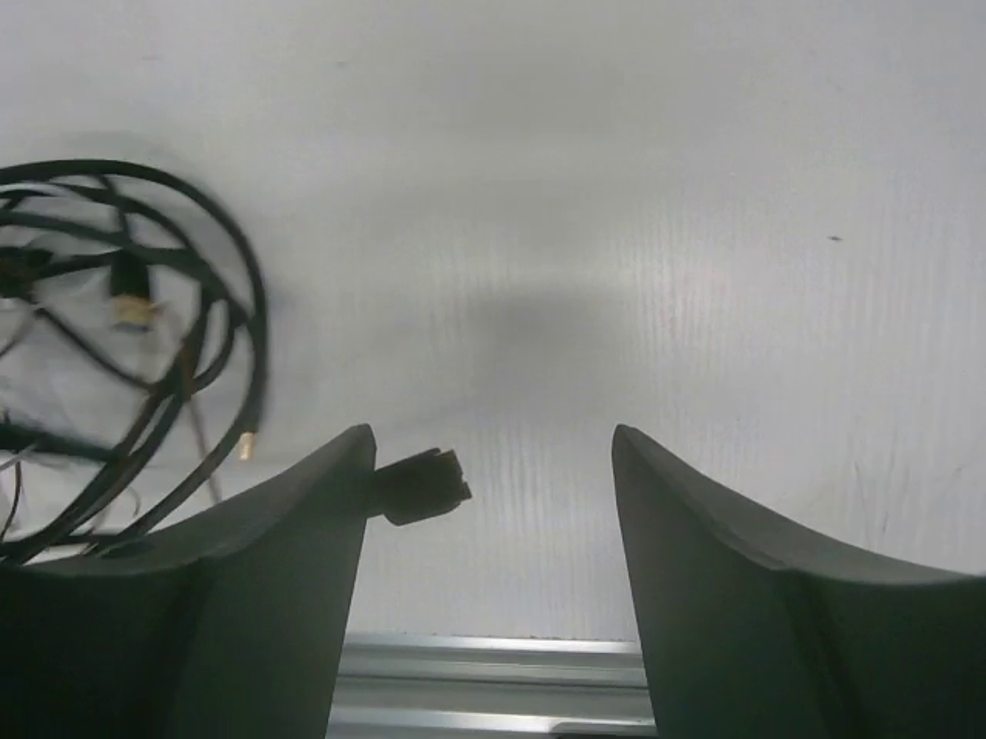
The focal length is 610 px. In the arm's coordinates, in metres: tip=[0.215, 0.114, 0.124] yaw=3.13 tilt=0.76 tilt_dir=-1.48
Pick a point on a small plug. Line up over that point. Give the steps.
Small plug: at (422, 485)
Where the gripper would land: (530, 373)
Gap right in the picture ≈ -0.019 m
Gap up in the picture ≈ -0.011 m
Picture right, in the arm's axes = (cos(yaw), sin(yaw)) = (cos(3.13), sin(3.13)) = (-1.000, 0.012)
Picture up, in the arm's axes = (-sin(yaw), cos(yaw)) = (-0.012, -1.000)
Move = gap right × picture right + gap up × picture up = -0.019 × (-1.000, 0.012) + (-0.011) × (-0.012, -1.000) = (0.019, 0.011) m
Goal = tip + move = (0.215, 0.114) + (0.019, 0.011) = (0.234, 0.125) m
Distance to move = √(0.019² + 0.011²) = 0.022 m
Lined up to begin with (within 0.02 m)? 0.022 ≥ 0.02, so no
